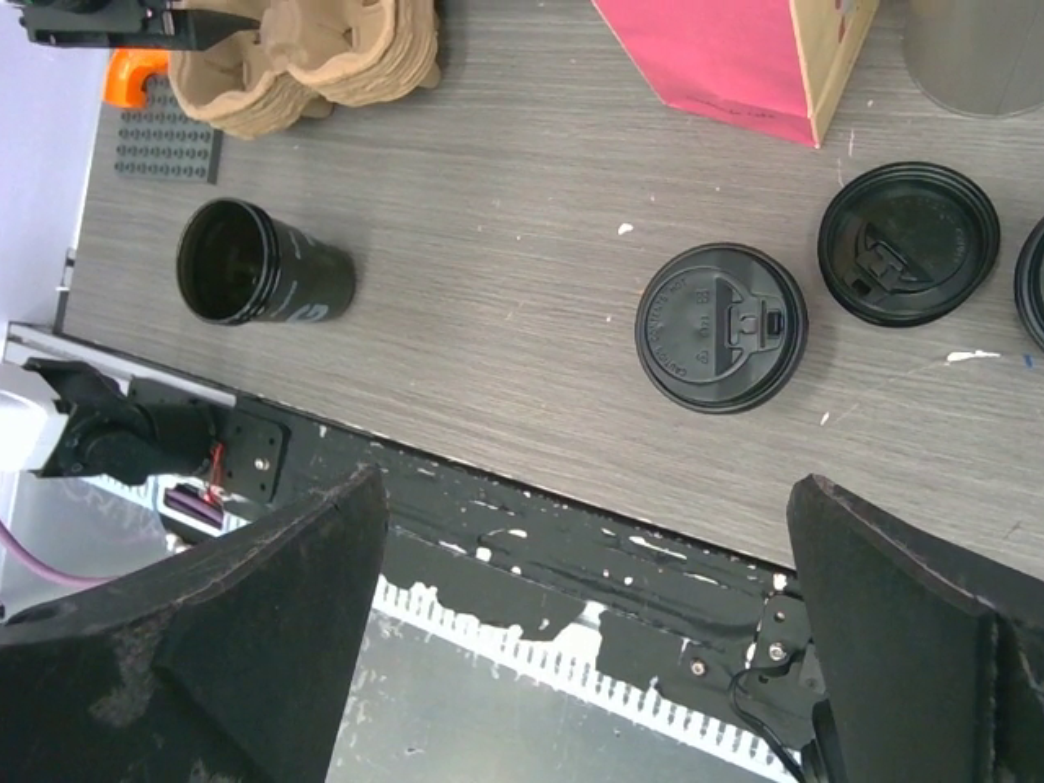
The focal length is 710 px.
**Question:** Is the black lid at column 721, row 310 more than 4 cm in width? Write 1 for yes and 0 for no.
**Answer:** 1

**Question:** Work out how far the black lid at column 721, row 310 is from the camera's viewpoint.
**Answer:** 36.0 cm

